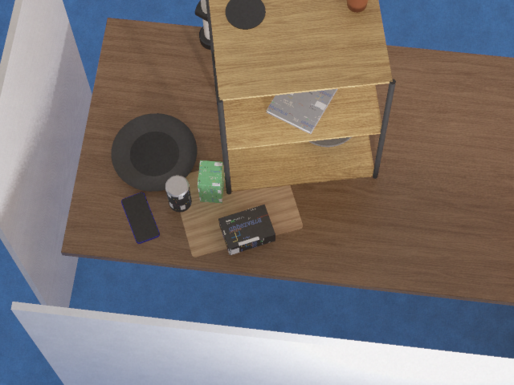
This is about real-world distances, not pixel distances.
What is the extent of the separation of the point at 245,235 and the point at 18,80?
0.75 m

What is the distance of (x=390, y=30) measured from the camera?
15.084ft

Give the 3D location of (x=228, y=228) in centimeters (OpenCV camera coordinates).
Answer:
(-8.0, 10.0, 332.9)

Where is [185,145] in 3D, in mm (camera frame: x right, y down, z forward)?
(-210, -137, 3477)

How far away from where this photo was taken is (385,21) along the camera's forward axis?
15.135 feet

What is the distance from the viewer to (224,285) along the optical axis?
4211 millimetres

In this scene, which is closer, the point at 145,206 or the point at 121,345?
the point at 121,345

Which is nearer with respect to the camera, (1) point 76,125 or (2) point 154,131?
(2) point 154,131

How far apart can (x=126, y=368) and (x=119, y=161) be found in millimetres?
596

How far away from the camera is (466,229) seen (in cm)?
337.3

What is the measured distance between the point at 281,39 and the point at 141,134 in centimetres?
70.6

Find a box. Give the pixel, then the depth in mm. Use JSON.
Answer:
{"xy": [246, 229], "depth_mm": 3326}

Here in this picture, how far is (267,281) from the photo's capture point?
13.820ft

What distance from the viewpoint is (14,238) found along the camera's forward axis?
3.36 metres

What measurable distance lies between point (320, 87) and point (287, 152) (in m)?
0.59

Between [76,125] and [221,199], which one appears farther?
[76,125]

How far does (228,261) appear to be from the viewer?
10.988 feet

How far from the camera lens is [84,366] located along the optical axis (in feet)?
11.14
